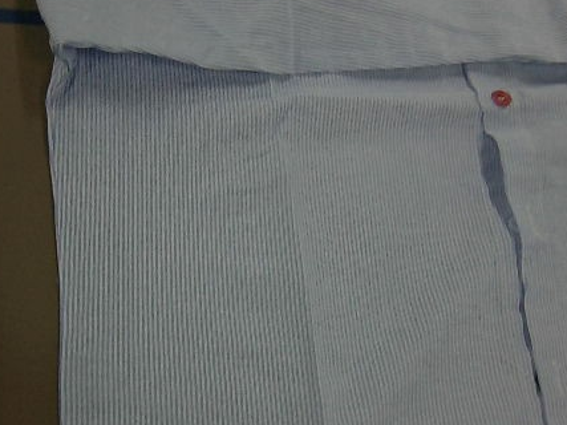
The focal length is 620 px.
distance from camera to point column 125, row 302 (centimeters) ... 32
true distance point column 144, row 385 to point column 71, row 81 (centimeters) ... 18
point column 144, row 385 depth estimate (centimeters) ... 31
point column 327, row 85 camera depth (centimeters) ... 40
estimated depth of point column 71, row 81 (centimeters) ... 35
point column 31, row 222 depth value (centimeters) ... 32
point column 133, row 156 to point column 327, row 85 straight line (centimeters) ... 13
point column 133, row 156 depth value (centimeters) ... 35
